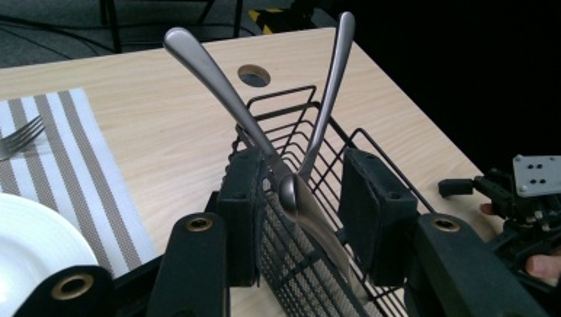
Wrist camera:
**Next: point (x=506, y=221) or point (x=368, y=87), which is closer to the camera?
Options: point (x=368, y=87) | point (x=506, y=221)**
point (x=506, y=221)

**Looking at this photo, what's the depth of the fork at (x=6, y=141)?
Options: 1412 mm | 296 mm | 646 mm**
296 mm

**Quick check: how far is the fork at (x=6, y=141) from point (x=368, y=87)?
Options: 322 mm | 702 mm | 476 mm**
476 mm

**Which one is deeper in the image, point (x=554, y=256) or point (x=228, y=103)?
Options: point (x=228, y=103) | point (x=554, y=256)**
point (x=554, y=256)

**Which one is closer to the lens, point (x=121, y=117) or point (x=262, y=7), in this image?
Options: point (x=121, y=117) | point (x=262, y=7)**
point (x=121, y=117)

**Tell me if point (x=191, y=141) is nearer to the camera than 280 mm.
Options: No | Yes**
No

